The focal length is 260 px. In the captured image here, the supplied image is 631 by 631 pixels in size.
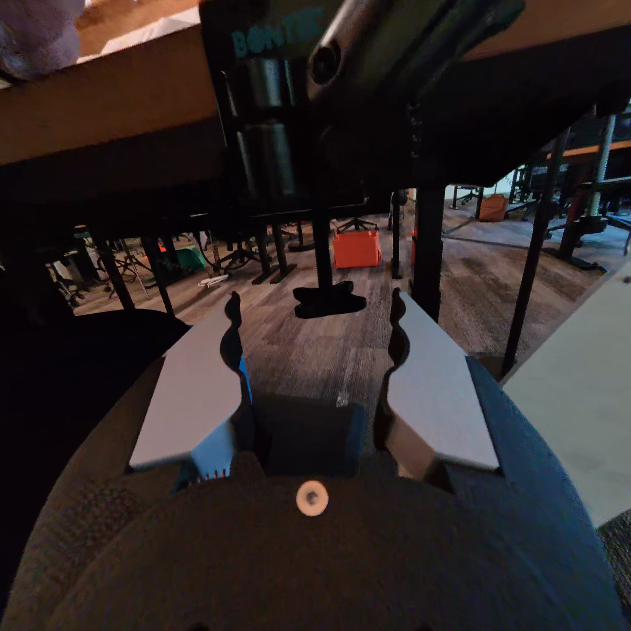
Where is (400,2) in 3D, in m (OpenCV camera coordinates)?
(0.020, -0.073, 0.062)

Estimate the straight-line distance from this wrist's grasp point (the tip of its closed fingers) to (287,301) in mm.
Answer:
1777

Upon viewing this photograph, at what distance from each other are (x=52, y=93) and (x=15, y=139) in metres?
0.041

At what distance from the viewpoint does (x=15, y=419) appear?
0.648ft

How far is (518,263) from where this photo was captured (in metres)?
2.069

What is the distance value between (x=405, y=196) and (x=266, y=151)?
3341 mm

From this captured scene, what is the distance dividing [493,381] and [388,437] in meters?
0.037

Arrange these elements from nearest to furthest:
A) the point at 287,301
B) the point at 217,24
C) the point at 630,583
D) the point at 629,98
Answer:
the point at 217,24 < the point at 629,98 < the point at 630,583 < the point at 287,301

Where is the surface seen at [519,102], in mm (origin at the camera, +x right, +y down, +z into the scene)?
(105, -110, 136)

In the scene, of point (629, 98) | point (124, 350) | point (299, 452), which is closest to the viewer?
point (629, 98)

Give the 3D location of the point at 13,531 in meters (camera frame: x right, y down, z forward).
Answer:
(-0.185, 0.133, 0.162)

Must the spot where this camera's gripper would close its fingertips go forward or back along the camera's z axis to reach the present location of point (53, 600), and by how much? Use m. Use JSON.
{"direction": "back", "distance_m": 0.112}

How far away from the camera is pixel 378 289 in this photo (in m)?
1.919

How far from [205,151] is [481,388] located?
174 mm

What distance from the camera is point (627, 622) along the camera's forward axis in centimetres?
42.8

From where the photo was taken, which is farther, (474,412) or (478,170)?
(478,170)

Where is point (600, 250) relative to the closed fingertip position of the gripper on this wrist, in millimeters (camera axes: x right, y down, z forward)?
(2211, -489, 1901)

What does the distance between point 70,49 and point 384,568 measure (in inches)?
10.16

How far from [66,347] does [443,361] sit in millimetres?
330

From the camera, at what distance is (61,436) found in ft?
0.664

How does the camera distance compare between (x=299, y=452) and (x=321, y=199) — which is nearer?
(x=321, y=199)

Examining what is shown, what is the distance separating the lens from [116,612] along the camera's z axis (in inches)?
1.47

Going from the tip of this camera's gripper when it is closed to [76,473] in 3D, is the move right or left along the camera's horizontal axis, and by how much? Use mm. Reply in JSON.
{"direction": "left", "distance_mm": 51}

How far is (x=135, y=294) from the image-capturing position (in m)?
2.523

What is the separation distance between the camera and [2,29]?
116 mm

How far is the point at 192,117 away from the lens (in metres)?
0.122

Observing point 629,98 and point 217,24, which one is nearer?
point 217,24
